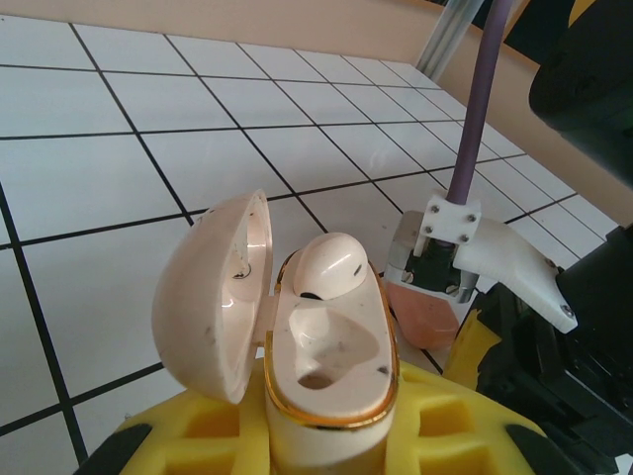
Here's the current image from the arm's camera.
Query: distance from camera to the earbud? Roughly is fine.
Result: 3 inches
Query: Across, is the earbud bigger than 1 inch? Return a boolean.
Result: false
